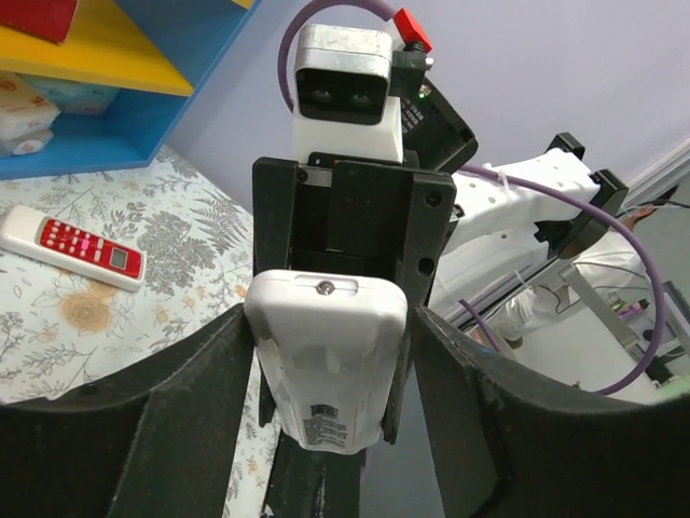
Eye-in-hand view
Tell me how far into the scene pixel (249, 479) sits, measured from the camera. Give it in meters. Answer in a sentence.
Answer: The distance between the lens and pixel (249, 479) is 0.403 m.
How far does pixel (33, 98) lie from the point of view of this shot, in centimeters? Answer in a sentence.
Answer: Relative to the camera, pixel (33, 98) sits at a depth of 43.4 cm.
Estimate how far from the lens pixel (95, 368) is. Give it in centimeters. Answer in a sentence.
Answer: Looking through the camera, pixel (95, 368) is about 36.8 cm away.
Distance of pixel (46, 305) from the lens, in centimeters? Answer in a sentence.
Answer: Relative to the camera, pixel (46, 305) sits at a depth of 37.4 cm.
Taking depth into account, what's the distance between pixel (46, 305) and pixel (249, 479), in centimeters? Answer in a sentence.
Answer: As the crow flies, pixel (46, 305) to pixel (249, 479) is 24.6 cm.
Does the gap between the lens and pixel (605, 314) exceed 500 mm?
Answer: Yes
